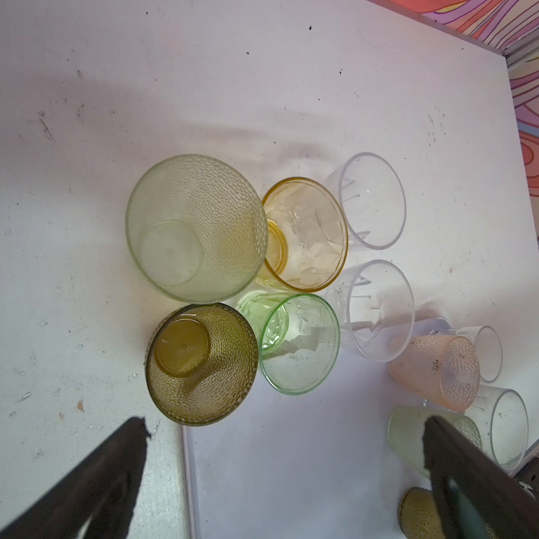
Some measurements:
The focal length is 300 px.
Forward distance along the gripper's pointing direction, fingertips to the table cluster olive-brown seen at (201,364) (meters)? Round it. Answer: 0.14
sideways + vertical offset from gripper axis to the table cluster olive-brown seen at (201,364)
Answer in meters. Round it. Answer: 0.07 to the left, then 0.10 down
